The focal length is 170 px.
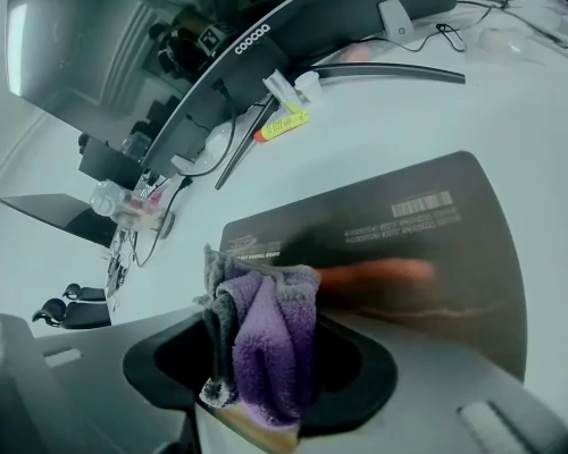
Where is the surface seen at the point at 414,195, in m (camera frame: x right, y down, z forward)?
(0.082, -0.018, 0.096)

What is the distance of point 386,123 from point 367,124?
0.70 inches

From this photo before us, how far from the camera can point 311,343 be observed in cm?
7.7

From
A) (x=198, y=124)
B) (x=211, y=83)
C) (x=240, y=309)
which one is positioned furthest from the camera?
(x=198, y=124)

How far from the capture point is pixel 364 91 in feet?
0.502

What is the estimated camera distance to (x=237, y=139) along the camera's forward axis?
274 millimetres

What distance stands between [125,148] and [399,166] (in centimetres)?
40.5

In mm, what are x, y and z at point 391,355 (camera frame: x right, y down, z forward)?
(40, 46, 50)

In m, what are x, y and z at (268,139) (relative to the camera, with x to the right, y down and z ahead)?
(-0.019, -0.121, 0.219)

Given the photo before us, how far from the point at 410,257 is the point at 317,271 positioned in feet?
0.189

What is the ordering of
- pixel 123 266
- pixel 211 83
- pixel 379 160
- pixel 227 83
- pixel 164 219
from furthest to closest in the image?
pixel 123 266 > pixel 164 219 > pixel 227 83 > pixel 211 83 > pixel 379 160

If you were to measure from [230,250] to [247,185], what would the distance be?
0.086m

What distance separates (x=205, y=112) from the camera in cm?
23.0

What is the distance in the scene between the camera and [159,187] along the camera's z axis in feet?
1.897

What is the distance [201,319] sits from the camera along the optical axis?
0.075 meters

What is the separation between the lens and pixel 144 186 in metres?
0.735

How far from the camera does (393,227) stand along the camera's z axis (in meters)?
0.098

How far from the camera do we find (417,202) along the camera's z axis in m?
0.094

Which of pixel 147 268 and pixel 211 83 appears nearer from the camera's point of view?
pixel 211 83

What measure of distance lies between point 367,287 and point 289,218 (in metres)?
0.081

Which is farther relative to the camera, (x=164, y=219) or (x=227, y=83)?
(x=164, y=219)

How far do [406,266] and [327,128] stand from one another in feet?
0.486

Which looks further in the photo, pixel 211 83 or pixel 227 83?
pixel 227 83
